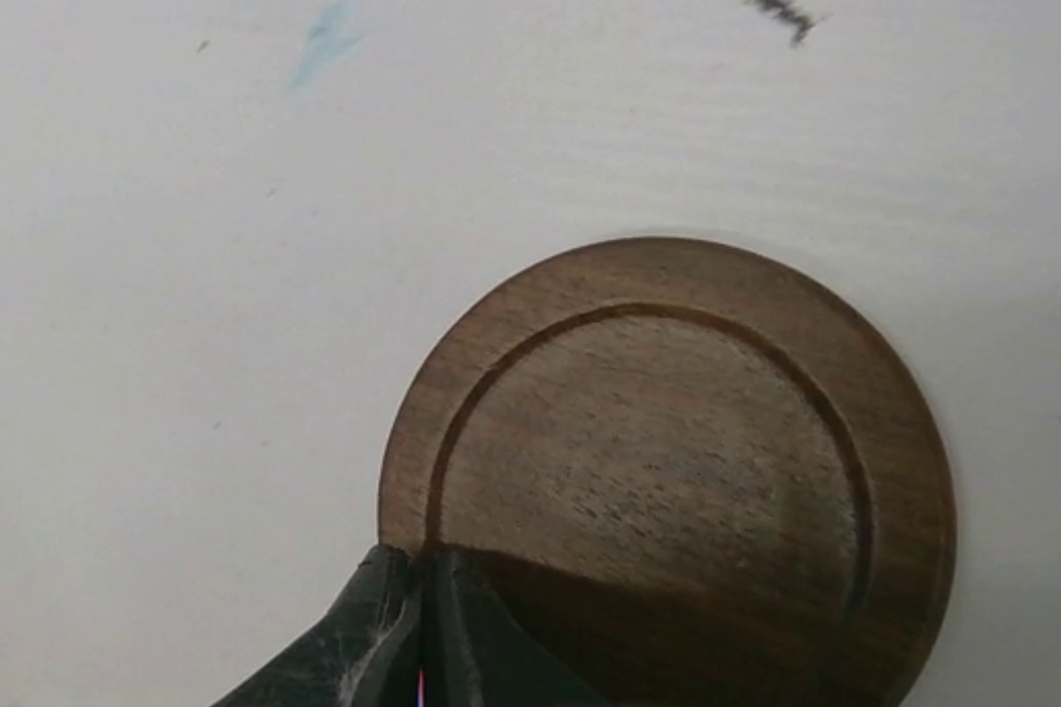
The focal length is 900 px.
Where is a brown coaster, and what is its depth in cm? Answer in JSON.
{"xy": [667, 443], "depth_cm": 12.9}
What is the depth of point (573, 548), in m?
0.14
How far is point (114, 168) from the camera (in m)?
0.19
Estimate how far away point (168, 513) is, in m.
0.18
